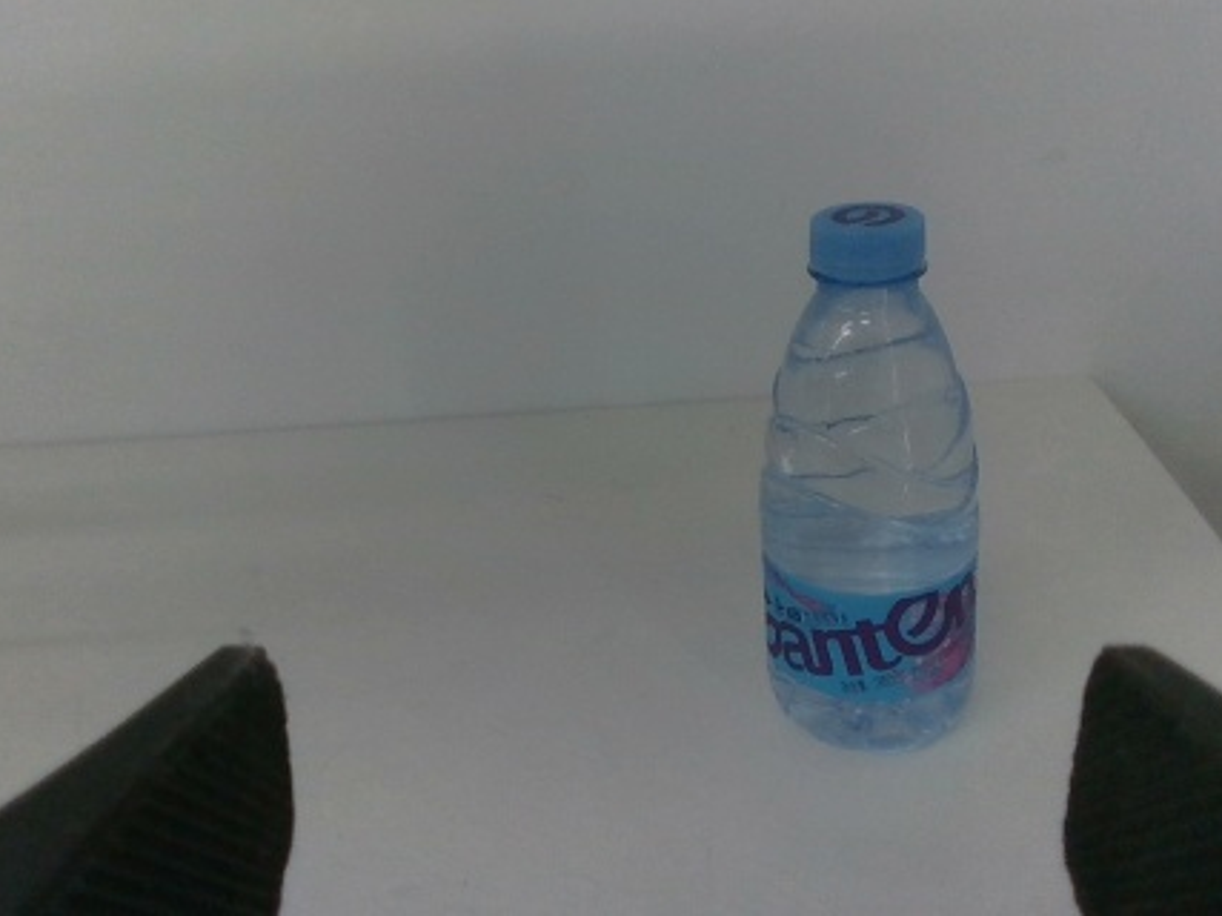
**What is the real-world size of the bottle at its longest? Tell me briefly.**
168 mm, roughly.

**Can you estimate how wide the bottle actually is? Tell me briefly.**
About 63 mm across.

